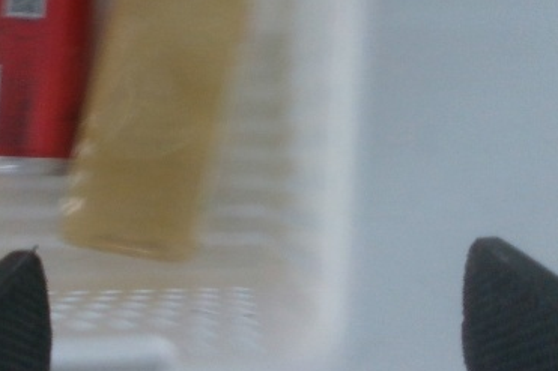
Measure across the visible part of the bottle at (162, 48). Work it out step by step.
Real size ≈ 5.4 cm
Edge pixels: (104, 35), (233, 65)
Size in the image = √((233 - 104)² + (65 - 35)²) = 132 px
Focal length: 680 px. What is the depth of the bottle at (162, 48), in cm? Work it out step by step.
Distance = focal length · real size / size in the image = 680 · 5.4 / 132 = 27.8 cm
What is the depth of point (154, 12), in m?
0.273
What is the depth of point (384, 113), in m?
0.350
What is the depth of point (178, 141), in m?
0.275
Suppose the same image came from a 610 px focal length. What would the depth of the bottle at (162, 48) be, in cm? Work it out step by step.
Distance = focal length · real size / size in the image = 610 · 5.4 / 132 = 25.0 cm
